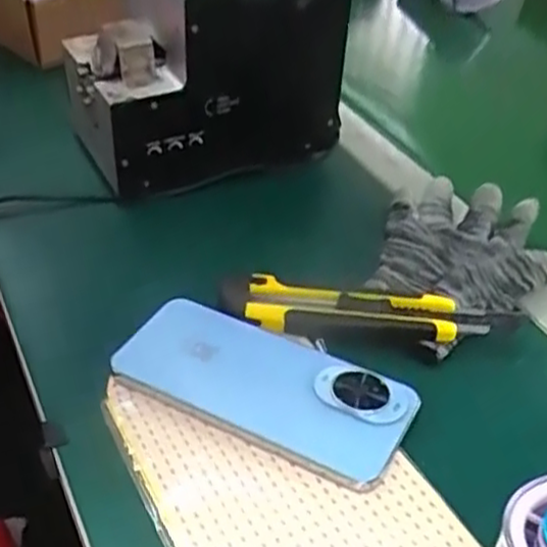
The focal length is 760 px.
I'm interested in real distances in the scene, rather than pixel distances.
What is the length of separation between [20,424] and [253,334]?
29.7cm

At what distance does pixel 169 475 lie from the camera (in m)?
0.37

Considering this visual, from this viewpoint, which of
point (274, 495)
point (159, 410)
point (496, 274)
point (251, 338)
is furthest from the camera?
point (496, 274)

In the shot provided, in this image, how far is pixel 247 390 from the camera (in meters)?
0.41

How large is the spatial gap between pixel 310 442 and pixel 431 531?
0.235 ft

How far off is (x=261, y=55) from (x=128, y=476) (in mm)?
324

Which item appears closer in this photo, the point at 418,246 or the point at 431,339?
the point at 431,339

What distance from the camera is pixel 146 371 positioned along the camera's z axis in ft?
1.37

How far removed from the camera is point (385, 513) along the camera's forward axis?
14.23 inches

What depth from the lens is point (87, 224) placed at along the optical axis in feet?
1.75

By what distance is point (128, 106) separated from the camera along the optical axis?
1.722ft

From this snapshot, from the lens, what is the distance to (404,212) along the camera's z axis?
0.55 m

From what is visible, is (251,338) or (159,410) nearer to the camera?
(159,410)

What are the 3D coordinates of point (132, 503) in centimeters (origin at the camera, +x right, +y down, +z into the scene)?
(-6.8, 11.1, 35.6)

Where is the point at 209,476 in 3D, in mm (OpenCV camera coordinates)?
(-31, 100, 369)

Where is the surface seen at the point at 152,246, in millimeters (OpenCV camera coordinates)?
(-88, -20, 554)

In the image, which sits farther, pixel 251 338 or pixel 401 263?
pixel 401 263

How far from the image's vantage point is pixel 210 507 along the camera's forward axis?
13.90 inches

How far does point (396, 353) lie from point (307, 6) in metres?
0.26

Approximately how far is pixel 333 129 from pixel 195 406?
0.970 ft

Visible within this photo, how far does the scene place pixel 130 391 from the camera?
0.41 metres

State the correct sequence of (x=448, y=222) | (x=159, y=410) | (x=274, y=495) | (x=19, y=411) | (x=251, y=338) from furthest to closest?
(x=19, y=411), (x=448, y=222), (x=251, y=338), (x=159, y=410), (x=274, y=495)

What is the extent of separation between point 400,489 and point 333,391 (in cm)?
6.4
